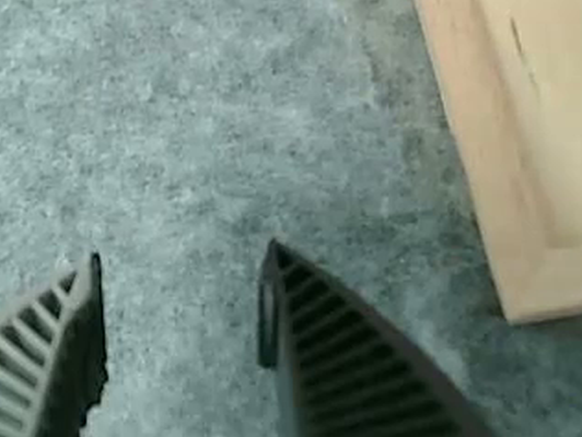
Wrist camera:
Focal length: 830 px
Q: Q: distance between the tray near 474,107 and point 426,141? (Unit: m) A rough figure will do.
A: 0.01 meters
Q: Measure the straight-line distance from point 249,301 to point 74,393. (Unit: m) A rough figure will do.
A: 0.06 meters
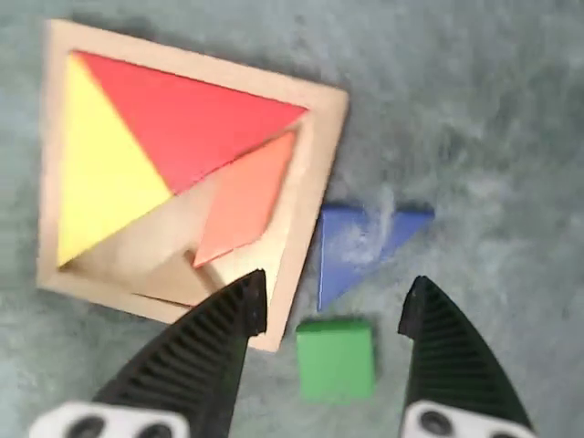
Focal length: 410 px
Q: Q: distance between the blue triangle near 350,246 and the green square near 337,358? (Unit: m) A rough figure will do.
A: 0.06 meters
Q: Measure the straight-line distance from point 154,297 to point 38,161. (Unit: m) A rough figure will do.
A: 0.09 meters
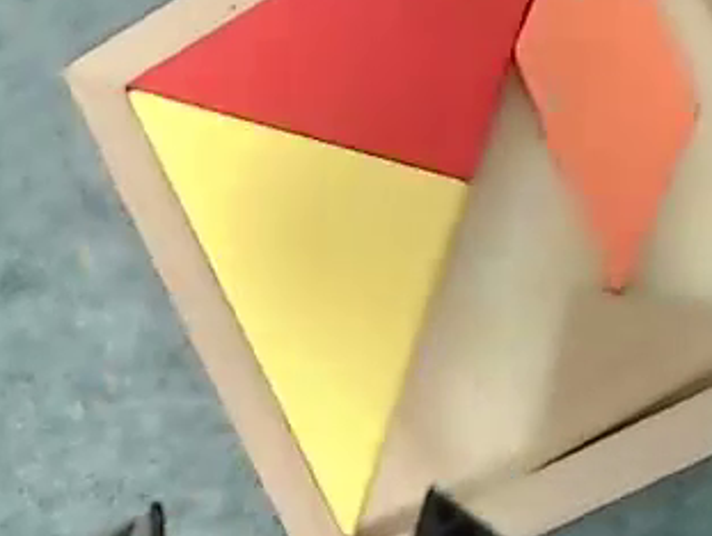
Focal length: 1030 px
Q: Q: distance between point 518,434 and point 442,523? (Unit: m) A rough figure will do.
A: 0.07 meters
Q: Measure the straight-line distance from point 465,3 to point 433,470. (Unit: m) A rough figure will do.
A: 0.08 meters
